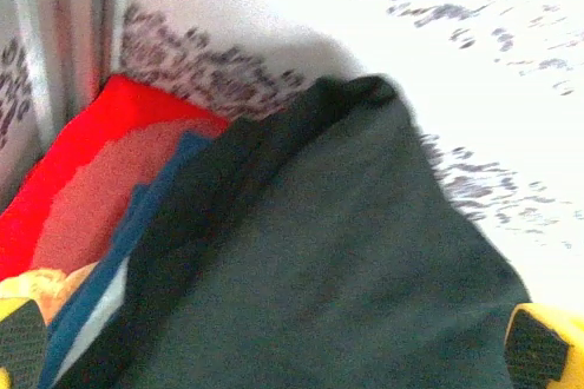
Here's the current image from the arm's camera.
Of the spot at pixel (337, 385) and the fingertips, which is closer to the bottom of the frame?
the spot at pixel (337, 385)
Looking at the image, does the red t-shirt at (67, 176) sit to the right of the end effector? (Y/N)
N
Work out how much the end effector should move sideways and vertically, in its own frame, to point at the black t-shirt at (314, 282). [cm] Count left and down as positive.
[-1.7, 6.5]
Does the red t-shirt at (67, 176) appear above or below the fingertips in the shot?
above
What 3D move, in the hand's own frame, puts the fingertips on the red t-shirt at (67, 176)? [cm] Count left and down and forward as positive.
[12.2, 5.9, 17.0]
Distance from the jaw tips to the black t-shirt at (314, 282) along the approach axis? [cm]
8.7
